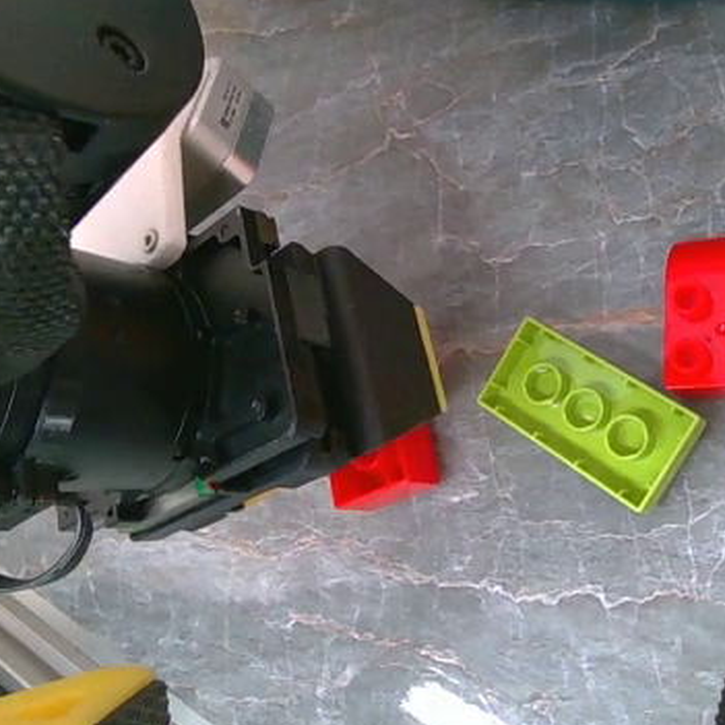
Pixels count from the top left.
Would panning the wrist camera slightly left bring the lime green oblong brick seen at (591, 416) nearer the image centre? no
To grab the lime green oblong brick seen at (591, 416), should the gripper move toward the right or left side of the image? right
